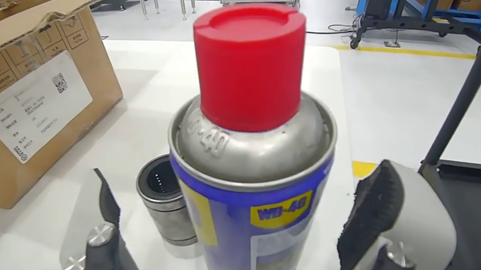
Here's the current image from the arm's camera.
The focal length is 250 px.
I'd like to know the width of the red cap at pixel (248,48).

3.1 cm

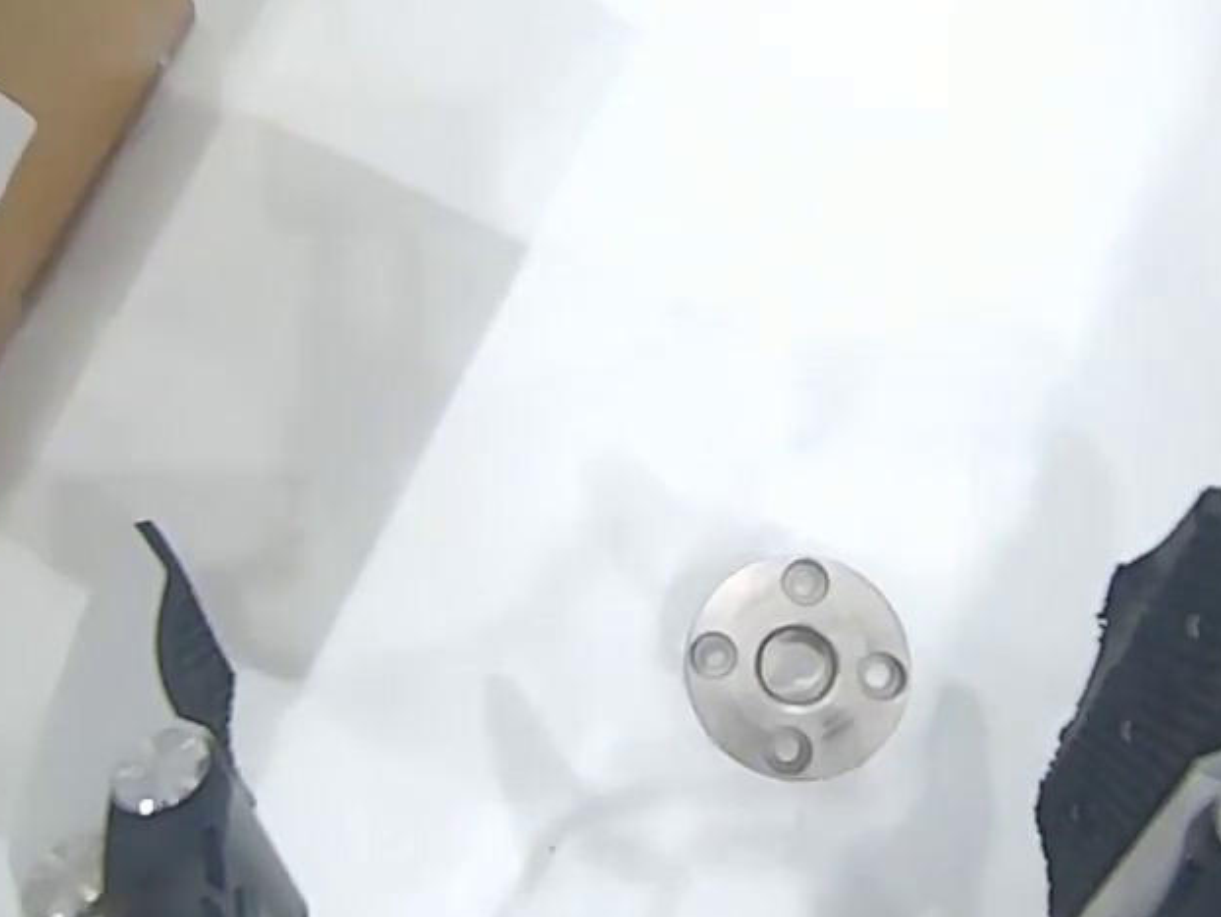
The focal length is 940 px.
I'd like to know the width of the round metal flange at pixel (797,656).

5.6 cm

